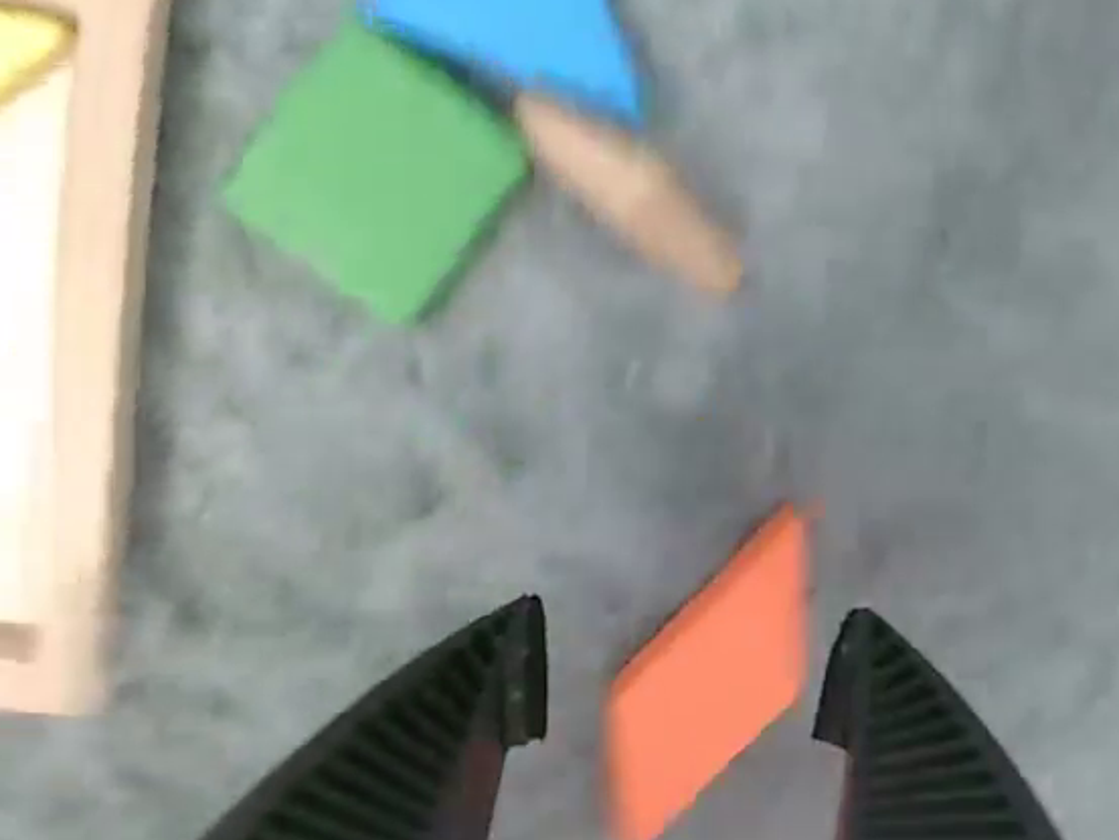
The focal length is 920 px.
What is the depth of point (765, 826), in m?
0.191
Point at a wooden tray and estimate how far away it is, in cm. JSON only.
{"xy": [29, 626], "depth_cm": 16.0}
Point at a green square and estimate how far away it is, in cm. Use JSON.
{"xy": [377, 173], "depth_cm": 14.3}
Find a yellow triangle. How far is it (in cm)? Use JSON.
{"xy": [3, 45], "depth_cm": 13.3}
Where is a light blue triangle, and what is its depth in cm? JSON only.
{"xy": [555, 45], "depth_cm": 14.2}
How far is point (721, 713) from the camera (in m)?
0.171
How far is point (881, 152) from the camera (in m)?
0.159
